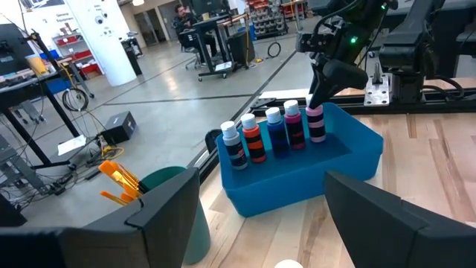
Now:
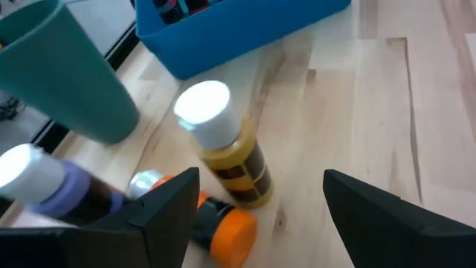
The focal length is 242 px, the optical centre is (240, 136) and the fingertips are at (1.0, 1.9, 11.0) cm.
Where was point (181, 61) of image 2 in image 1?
[248, 206]
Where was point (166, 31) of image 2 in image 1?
[241, 189]
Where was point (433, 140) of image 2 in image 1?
out of view
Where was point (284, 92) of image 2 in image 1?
[326, 246]
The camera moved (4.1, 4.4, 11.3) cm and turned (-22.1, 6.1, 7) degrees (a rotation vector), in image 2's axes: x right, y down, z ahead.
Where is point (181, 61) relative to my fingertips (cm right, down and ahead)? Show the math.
Same point in image 1: (248, 206)
Lens distortion: small
Corrected for the turn = (248, 206) rotated by (22.1, -6.1, -7) degrees = (225, 111)
Parallax in y = 111 - 61 = 50 px
Pixels from centre = 111 - 136 = -25 px
Depth = (focal length × move down - pixels from centre × move ahead) / parallax = (242 × 4.4 - (-25) × 11.3) / 50 = (1064.8 - (-282.5)) / 50 = 1347.3 / 50 = 26.9 cm
Right of the camera = (x - centre x) × depth / focal length = (181 - 240) × 26.9 / 242 = -6.6 cm
Down from the camera = (y - centre y) × depth / focal length = (61 - 136) × 26.9 / 242 = -8.3 cm
Offset = (right, down, depth) - fingertips = (-6.6, -8.3, 26.9) - (1.0, 1.9, 11.0) = (-7.6, -10.2, 15.9) cm
Would the fingertips close on that exact spot? no
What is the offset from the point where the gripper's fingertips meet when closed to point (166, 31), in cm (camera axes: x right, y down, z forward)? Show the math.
Same point in image 1: (241, 189)
Lens distortion: small
Corrected for the turn = (241, 189) rotated by (22.1, -6.1, -7) degrees = (216, 96)
Parallax in y = 96 - 31 = 65 px
Pixels from centre = 96 - 136 = -40 px
Depth = (focal length × move down - pixels from centre × move ahead) / parallax = (242 × 4.4 - (-40) × 11.3) / 65 = (1064.8 - (-452)) / 65 = 1516.8 / 65 = 23.3 cm
Right of the camera = (x - centre x) × depth / focal length = (166 - 240) × 23.3 / 242 = -7.1 cm
Down from the camera = (y - centre y) × depth / focal length = (31 - 136) × 23.3 / 242 = -10.1 cm
Offset = (right, down, depth) - fingertips = (-7.1, -10.1, 23.3) - (1.0, 1.9, 11.0) = (-8.1, -12.0, 12.3) cm
Would the fingertips close on that exact spot? no
